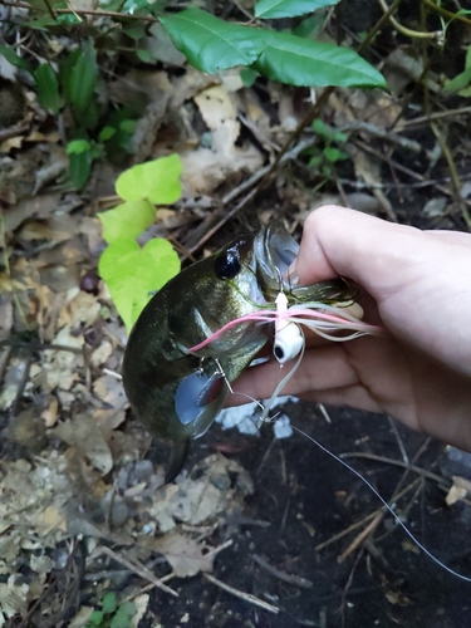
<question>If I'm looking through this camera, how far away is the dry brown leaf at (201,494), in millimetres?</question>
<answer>about 478 millimetres</answer>
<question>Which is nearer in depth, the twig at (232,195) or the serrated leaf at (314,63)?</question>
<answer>the serrated leaf</answer>
